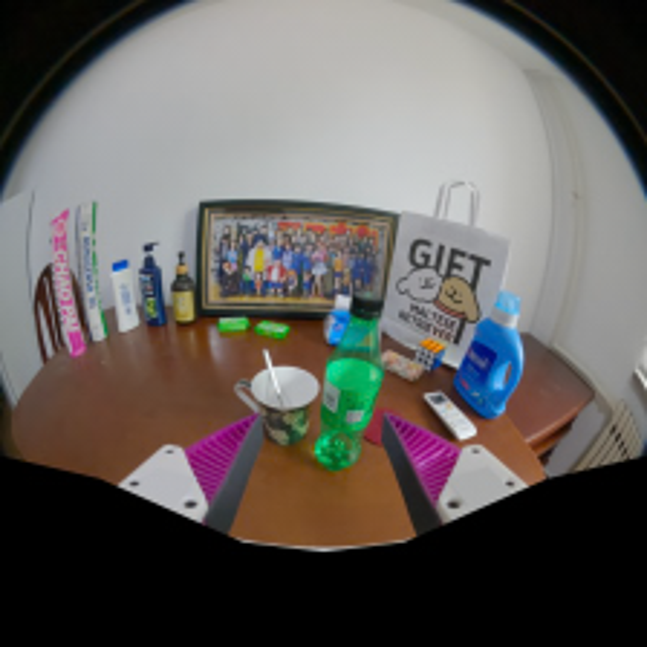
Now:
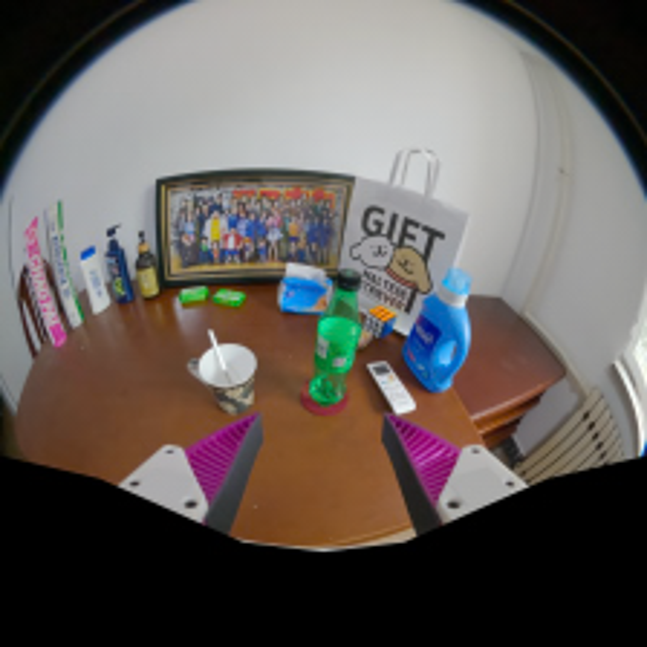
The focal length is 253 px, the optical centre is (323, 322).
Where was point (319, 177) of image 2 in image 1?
[363, 213]
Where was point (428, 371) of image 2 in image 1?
[483, 397]
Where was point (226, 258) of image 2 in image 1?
[269, 290]
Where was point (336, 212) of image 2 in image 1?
[379, 249]
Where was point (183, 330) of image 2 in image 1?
[219, 360]
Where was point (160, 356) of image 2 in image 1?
[196, 380]
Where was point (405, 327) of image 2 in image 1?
[454, 359]
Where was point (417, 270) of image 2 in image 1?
[465, 299]
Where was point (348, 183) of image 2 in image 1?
[391, 220]
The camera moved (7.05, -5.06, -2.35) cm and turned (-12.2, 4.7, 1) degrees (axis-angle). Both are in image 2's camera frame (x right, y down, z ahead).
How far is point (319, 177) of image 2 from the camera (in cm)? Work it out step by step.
Same point in image 1: (363, 213)
Lens distortion: too large to triangulate
Estimated depth ≈ 65.2 cm
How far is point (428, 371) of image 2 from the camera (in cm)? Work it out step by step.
Same point in image 1: (483, 397)
Lens distortion: too large to triangulate
Estimated depth ≈ 48.6 cm
